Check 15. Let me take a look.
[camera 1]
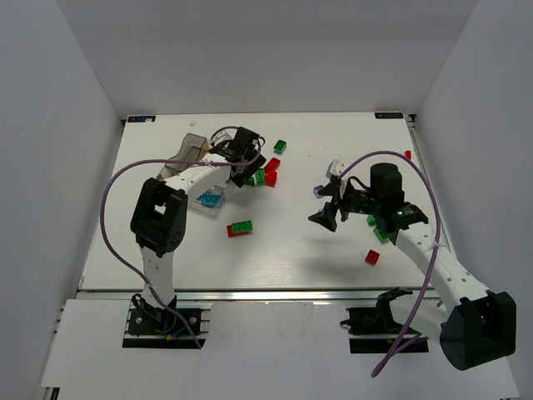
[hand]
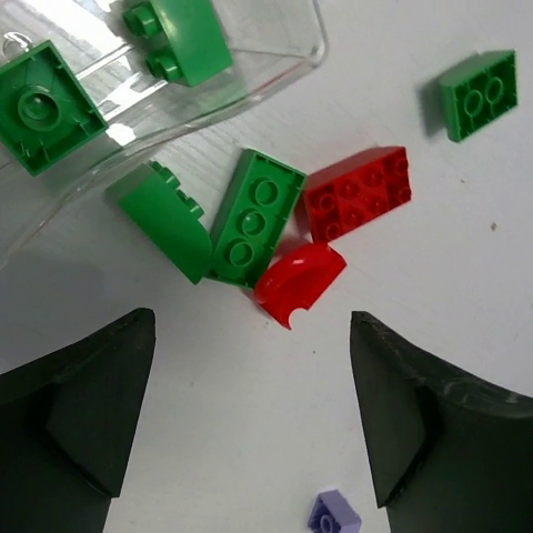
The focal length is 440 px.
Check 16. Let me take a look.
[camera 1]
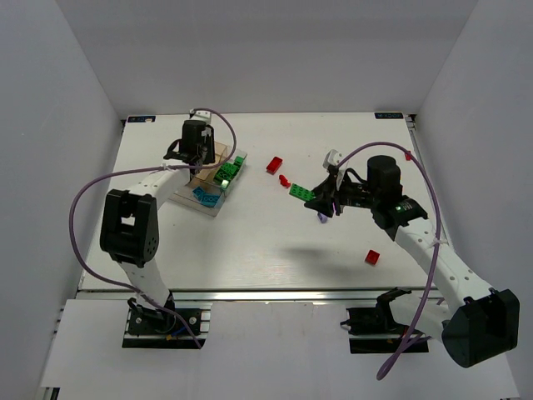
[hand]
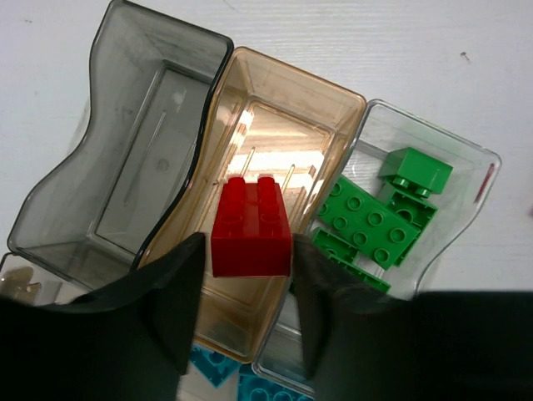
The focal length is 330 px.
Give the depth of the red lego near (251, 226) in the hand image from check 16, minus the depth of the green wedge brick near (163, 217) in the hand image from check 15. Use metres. -0.026
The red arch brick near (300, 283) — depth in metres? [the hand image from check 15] 0.225
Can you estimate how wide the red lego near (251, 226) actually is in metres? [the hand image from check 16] 0.033
